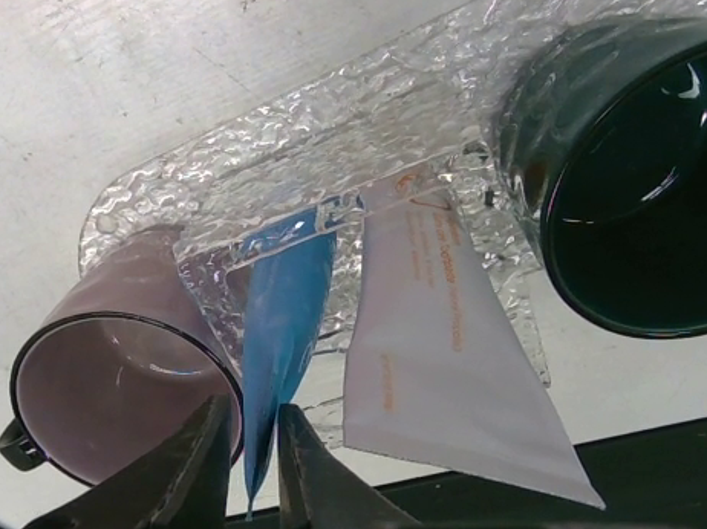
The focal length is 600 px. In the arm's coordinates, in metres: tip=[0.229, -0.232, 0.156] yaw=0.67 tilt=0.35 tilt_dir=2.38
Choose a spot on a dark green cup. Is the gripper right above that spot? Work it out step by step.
Dark green cup: pixel (631, 127)
Where the gripper would land: (252, 413)
Error right in the picture: about 0.134 m
Error up in the picture: about 0.045 m
Picture right, in the arm's axes = (cos(yaw), sin(yaw)) = (cos(0.67), sin(0.67)) = (0.784, 0.621)
Picture up, in the arm's axes = (-sin(yaw), cos(yaw)) = (-0.621, 0.784)
Move = error right * picture right + error up * picture up = 0.134 * (0.784, 0.621) + 0.045 * (-0.621, 0.784) = (0.077, 0.118) m
Goal = tip + move = (0.229, -0.232) + (0.077, 0.118) = (0.306, -0.114) m
Length of the move = sqrt(0.077^2 + 0.118^2) = 0.141 m
Lined up (within 0.02 m)? 0.141 >= 0.02, so no
